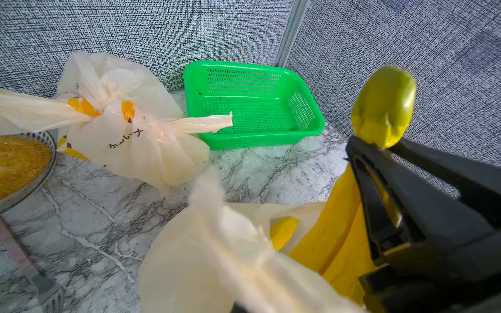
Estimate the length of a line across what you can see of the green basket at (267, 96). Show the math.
Actual span ~ 24.5 cm
Opposite edges: (251, 64), (258, 146)
Span in the image = sqrt((258 - 251)**2 + (146 - 64)**2) = 82 px
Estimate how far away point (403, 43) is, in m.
0.48
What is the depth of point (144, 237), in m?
0.33
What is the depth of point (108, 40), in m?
0.39
